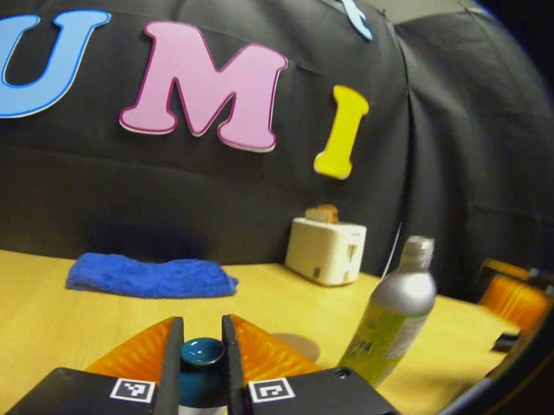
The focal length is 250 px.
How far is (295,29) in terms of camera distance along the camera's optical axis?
550 mm

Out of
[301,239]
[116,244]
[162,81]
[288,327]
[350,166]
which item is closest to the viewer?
[288,327]

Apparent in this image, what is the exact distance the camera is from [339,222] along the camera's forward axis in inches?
27.77

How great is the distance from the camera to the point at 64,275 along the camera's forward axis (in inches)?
13.23

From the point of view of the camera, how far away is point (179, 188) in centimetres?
50.9

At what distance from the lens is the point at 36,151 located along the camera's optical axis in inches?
12.56

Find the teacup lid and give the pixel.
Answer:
(203, 359)

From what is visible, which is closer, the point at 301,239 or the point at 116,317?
the point at 116,317

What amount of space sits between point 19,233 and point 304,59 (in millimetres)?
890

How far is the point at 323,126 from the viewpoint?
2.148 ft

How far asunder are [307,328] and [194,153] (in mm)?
442

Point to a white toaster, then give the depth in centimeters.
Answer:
[326,250], 59.5 centimeters

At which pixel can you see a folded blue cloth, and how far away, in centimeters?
(151, 277), 41.4 centimeters

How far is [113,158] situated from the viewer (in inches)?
16.43

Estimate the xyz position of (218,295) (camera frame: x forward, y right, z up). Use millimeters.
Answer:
(433, -101, -186)

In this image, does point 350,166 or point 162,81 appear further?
point 350,166

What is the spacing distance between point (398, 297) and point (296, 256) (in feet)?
1.678

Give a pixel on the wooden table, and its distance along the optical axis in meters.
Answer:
[17,315], 0.159 meters

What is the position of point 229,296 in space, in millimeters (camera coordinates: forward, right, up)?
(445, -82, -193)

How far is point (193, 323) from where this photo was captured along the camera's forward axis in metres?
0.316

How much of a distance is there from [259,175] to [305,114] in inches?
8.96

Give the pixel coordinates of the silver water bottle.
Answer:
(394, 315)
